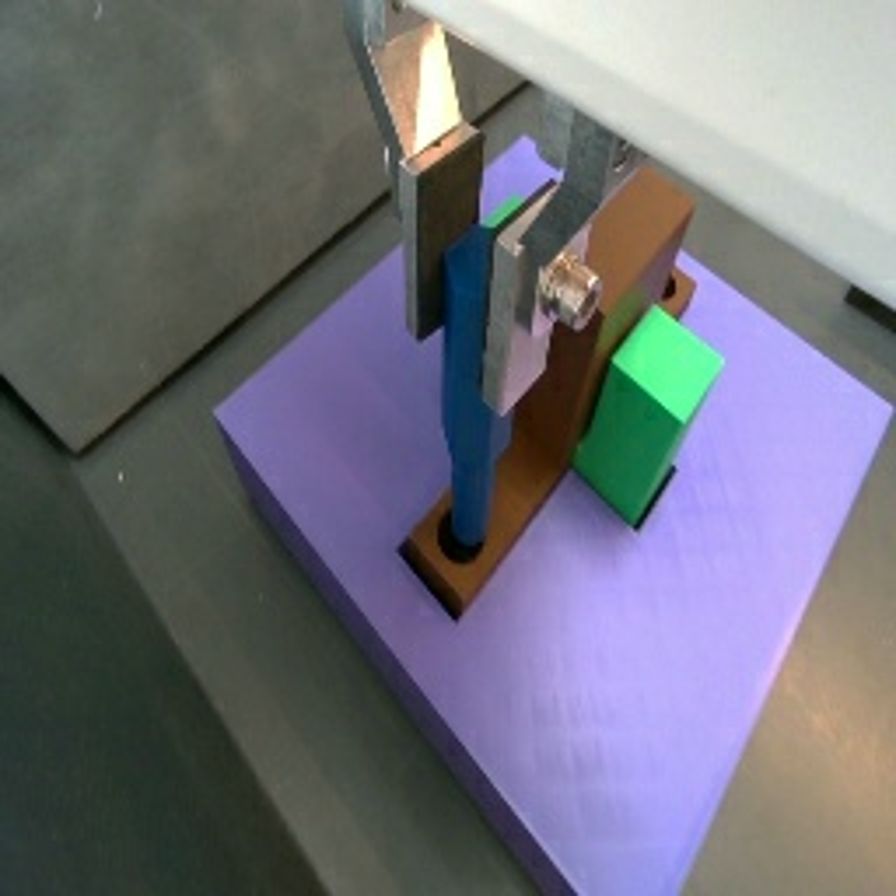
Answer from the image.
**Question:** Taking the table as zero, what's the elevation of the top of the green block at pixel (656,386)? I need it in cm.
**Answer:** Its top is 10.8 centimetres up.

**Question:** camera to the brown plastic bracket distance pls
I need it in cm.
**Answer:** The camera is 18.7 centimetres from the brown plastic bracket.

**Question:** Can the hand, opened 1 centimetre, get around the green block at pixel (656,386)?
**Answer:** Nope

